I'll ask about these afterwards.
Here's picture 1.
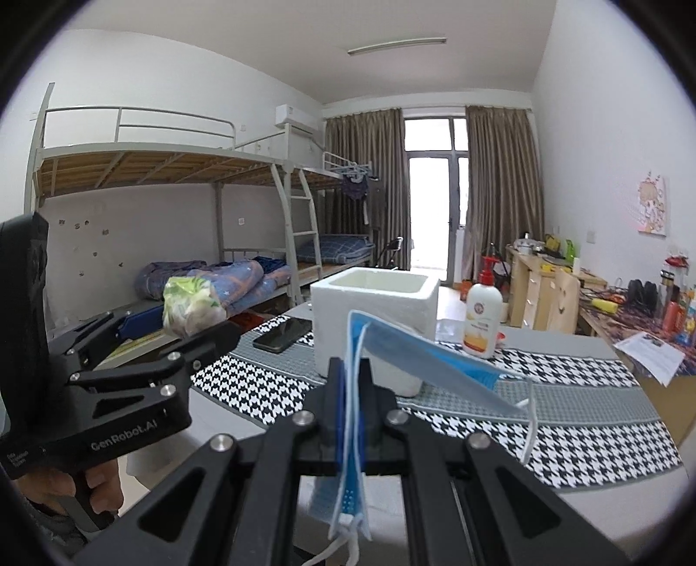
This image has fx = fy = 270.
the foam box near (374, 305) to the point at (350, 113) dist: 443.4 cm
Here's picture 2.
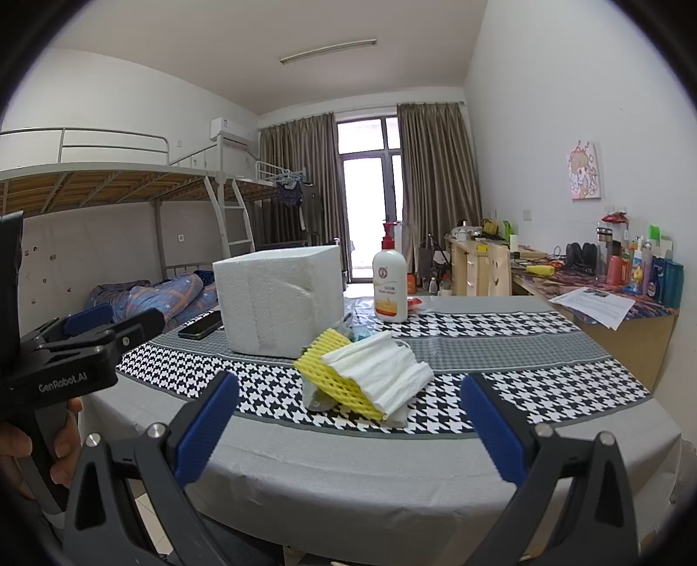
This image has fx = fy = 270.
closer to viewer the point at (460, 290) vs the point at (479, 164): The point at (460, 290)
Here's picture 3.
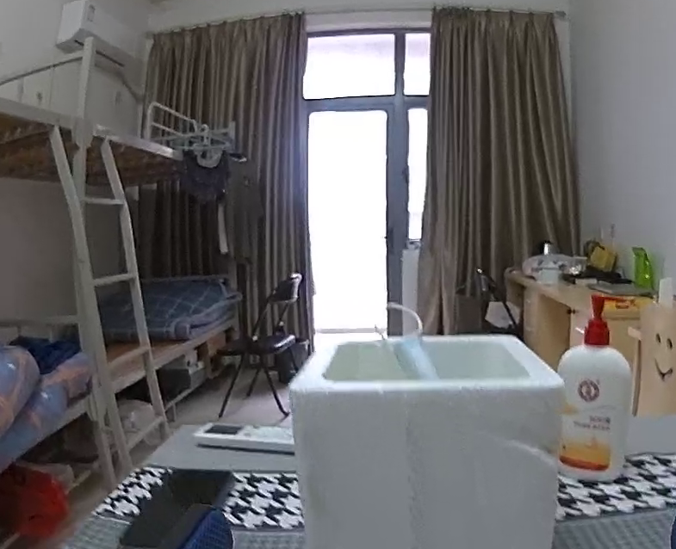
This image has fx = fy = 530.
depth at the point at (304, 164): 391.0 cm
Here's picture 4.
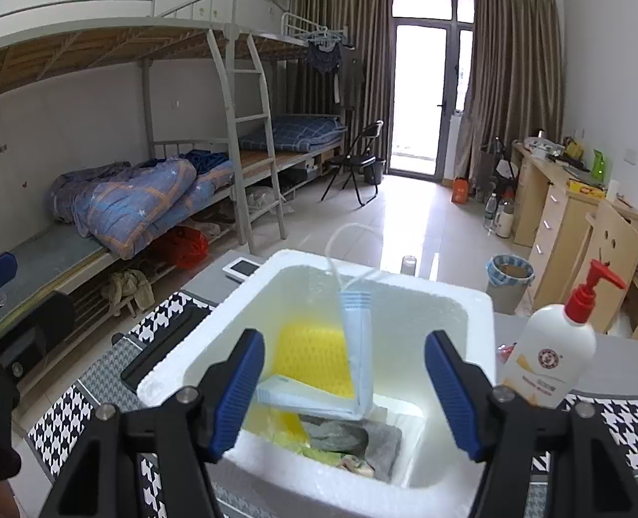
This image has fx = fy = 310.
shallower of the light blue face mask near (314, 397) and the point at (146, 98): The light blue face mask near (314, 397)
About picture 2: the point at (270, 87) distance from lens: 286.3 cm
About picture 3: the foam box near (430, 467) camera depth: 31.8 cm
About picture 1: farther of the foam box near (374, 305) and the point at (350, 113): The point at (350, 113)
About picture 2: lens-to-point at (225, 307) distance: 41.0 cm
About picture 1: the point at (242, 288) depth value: 158.3 cm
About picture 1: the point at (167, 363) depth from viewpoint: 10.0 cm
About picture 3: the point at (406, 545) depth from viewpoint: 32.4 cm
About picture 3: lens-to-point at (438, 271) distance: 375.5 cm
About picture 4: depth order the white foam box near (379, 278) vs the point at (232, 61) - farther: The point at (232, 61)
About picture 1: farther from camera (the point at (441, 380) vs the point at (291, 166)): The point at (291, 166)
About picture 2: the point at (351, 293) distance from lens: 357.9 cm
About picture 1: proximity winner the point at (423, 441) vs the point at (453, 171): The point at (423, 441)
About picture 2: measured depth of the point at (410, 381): 28.8 cm
